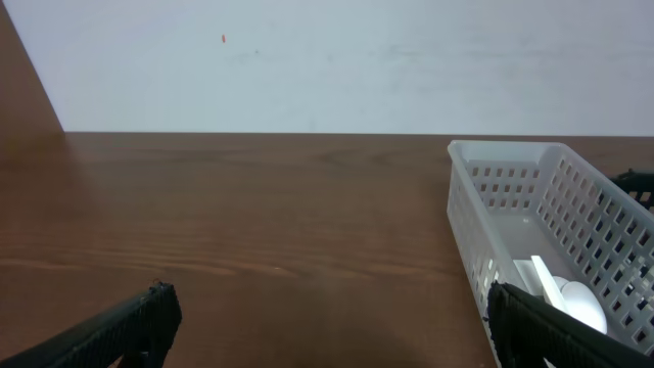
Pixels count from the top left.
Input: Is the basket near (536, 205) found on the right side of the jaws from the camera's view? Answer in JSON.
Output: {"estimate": true}
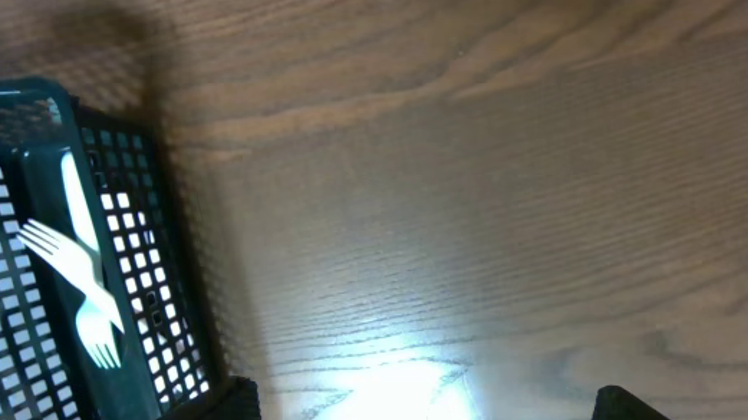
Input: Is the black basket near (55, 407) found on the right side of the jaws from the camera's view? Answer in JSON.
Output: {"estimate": false}
